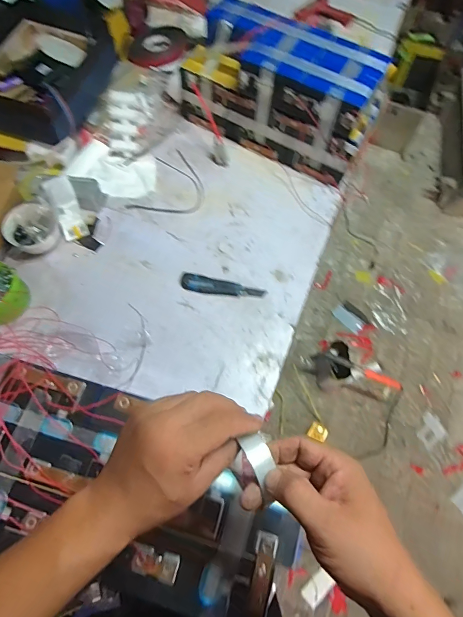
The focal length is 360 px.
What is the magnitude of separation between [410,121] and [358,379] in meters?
1.363

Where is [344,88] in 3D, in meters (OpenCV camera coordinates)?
(0.245, -0.475, 0.782)

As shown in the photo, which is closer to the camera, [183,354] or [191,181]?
[183,354]

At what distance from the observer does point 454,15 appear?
2.085 m

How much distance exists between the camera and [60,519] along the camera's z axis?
29.7 cm

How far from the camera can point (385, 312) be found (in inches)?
63.37

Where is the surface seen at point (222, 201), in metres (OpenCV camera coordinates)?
(-0.022, -0.274, 0.926)

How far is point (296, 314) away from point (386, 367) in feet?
2.906

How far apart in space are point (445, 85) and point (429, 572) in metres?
2.357

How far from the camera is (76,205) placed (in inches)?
33.84

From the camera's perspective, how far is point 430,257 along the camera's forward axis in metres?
1.713

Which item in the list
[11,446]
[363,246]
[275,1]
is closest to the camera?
[11,446]

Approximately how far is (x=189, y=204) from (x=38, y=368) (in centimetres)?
55.4

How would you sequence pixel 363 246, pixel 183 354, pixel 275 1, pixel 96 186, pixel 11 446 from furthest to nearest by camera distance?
1. pixel 363 246
2. pixel 275 1
3. pixel 96 186
4. pixel 183 354
5. pixel 11 446

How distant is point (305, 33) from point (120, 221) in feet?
2.009

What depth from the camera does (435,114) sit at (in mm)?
1973

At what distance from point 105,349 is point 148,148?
0.572 metres

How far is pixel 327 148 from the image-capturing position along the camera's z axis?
0.870 metres

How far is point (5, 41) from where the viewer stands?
3.041 feet

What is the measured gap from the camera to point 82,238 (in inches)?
34.22

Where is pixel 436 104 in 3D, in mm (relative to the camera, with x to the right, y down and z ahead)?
(1124, -1119, 1981)

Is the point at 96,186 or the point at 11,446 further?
the point at 96,186

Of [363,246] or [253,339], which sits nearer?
[253,339]
